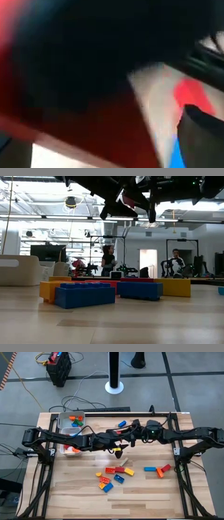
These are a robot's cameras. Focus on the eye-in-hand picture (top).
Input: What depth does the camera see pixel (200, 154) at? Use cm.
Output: Depth: 9.3cm.
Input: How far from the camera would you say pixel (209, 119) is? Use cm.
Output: Its depth is about 9.7cm.
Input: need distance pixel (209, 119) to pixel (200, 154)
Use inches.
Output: Roughly 0.4in in a straight line.
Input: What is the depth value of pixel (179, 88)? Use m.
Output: It's roughly 0.454m from the lens.
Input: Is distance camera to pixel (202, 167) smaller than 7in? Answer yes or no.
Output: Yes
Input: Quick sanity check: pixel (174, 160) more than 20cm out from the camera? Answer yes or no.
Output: Yes
